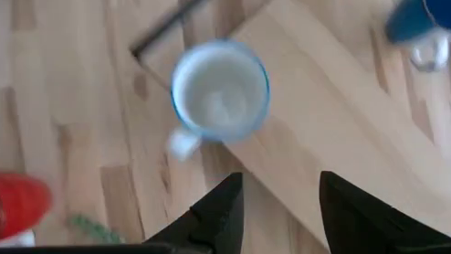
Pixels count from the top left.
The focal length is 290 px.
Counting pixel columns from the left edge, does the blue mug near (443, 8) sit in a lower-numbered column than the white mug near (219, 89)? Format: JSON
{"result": "no"}
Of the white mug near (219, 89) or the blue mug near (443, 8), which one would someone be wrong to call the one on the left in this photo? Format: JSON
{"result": "the blue mug"}
